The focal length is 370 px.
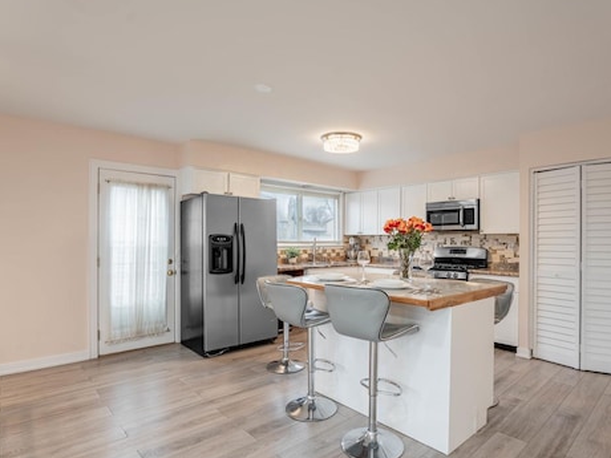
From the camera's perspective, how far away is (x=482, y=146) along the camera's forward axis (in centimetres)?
452

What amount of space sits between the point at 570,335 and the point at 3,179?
5.74m

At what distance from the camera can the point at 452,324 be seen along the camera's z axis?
2.08 m

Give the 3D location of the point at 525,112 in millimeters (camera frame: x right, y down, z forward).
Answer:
(2034, -1075, 3287)

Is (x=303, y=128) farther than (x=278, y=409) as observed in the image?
Yes

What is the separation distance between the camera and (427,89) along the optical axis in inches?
113

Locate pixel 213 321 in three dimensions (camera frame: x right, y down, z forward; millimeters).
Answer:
(-1002, 1028, 4050)

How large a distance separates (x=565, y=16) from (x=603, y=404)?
2823 mm

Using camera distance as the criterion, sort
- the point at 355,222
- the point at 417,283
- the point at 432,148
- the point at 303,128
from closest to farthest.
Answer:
the point at 417,283 → the point at 303,128 → the point at 432,148 → the point at 355,222

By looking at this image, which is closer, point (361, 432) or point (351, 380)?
point (361, 432)

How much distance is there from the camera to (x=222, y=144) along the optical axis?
461 centimetres

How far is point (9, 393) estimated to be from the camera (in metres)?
3.14

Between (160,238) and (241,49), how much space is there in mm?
2768

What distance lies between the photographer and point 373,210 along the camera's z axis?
6.01m

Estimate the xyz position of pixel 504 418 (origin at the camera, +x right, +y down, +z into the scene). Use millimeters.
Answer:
(1437, 1372, 2494)

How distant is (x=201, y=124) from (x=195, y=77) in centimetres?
110

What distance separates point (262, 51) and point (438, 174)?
354 cm

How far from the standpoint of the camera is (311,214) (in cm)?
618

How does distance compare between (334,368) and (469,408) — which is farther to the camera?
(334,368)

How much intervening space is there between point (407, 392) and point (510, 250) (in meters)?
3.14

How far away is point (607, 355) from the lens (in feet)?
10.9

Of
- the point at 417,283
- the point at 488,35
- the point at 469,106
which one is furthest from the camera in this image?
the point at 469,106

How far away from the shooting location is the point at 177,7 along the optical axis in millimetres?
1961
